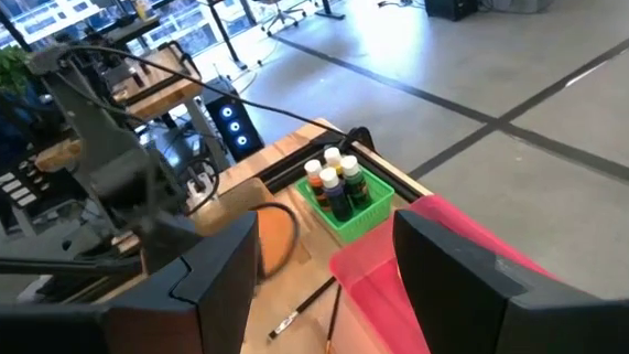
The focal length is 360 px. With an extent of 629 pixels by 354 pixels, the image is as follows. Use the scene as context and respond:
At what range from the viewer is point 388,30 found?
3.688m

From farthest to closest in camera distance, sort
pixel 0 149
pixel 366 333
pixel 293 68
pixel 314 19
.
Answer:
pixel 314 19, pixel 293 68, pixel 0 149, pixel 366 333

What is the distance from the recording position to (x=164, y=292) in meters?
0.060

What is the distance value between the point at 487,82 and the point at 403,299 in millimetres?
2278

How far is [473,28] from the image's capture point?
3.087 m

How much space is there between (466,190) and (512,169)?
0.801 ft

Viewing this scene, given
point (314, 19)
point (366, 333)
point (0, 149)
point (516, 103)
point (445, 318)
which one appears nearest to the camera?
point (445, 318)

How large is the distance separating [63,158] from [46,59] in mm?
1315

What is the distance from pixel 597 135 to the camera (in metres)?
1.726

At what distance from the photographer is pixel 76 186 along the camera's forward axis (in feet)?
5.347

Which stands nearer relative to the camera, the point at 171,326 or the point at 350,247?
the point at 171,326

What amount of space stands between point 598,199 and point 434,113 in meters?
1.031

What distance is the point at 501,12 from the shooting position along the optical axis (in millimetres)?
3155

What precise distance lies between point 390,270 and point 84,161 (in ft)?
1.347

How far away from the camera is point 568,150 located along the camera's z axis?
67.31 inches

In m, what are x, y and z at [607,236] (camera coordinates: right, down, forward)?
(1.062, 0.215, 1.348)

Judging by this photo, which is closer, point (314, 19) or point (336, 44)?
point (336, 44)

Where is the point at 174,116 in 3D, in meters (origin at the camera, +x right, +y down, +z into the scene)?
(-1.196, -0.518, 3.014)

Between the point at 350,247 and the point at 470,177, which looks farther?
the point at 470,177

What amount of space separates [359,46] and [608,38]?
1949mm

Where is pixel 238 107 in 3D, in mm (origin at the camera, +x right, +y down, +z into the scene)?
(-523, -477, 2446)

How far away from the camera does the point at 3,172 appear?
1465 mm

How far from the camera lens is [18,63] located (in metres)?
1.430
